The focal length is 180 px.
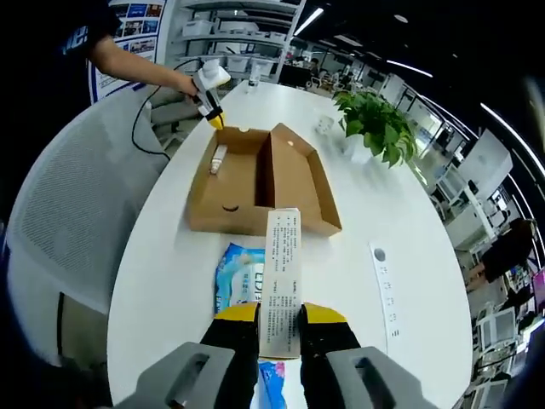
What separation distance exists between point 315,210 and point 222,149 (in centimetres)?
30.7

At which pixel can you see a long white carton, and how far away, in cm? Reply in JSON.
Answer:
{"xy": [281, 276], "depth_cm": 11.6}

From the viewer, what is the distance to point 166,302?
242 millimetres

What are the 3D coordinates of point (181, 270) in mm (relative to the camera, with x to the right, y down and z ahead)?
(-178, 93, 283)

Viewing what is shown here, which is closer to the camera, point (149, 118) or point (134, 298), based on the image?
point (134, 298)

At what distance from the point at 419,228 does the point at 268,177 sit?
1.998ft

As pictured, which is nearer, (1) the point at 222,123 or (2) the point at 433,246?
(1) the point at 222,123

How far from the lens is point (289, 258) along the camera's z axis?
0.123 metres

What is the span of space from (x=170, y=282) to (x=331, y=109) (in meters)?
1.454

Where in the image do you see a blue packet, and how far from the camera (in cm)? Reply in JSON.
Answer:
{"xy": [238, 276], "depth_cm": 27.8}

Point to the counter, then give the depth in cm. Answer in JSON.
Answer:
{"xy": [375, 213], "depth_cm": 51.8}

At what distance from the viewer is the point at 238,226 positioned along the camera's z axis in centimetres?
33.4

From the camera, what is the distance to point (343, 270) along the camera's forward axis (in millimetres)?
368

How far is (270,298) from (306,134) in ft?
2.483

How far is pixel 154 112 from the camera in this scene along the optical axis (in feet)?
3.891

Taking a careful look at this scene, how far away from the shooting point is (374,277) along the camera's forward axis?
37.6 cm

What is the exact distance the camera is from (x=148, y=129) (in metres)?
0.337

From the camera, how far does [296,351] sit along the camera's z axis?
8.9 cm

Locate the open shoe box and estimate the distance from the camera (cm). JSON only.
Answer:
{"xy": [255, 181], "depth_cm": 45.6}

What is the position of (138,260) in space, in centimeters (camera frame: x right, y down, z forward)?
(-27.4, 8.0, 26.3)

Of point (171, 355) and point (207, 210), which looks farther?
point (207, 210)
